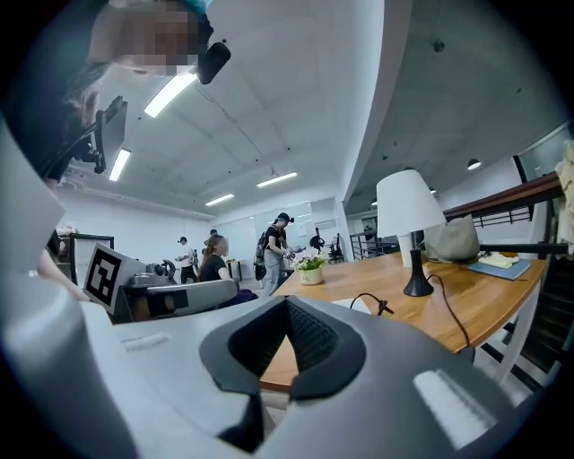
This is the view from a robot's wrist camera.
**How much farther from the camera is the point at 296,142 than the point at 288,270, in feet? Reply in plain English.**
Something like 4.2 ft.

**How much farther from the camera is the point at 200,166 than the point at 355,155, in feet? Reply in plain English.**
Something like 4.8 ft.

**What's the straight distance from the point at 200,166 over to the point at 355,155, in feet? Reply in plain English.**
roughly 13.2 ft

